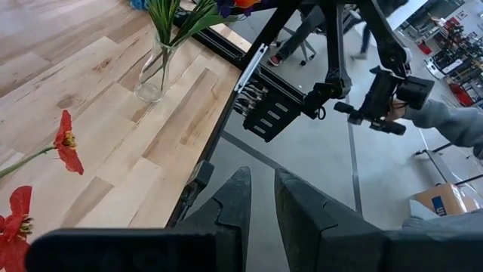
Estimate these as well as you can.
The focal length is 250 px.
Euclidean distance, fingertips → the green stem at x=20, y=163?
16 inches
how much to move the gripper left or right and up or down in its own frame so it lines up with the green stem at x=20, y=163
13 inches left, 4 inches down
